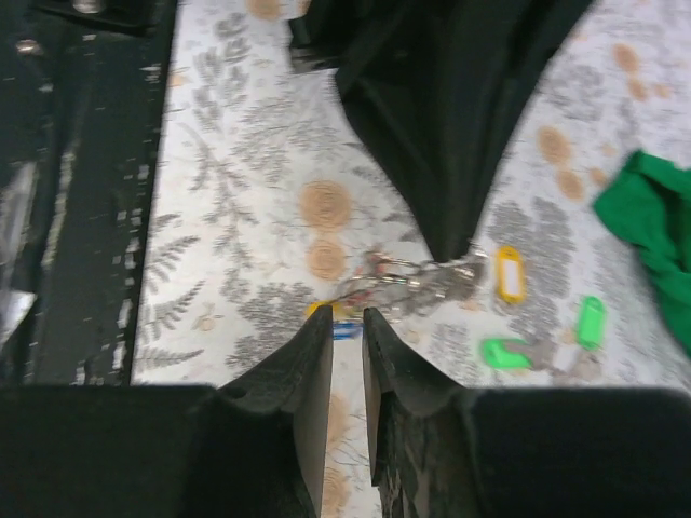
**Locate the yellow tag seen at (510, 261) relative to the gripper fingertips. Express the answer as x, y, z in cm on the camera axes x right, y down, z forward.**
(13.0, -2.0, 18.9)

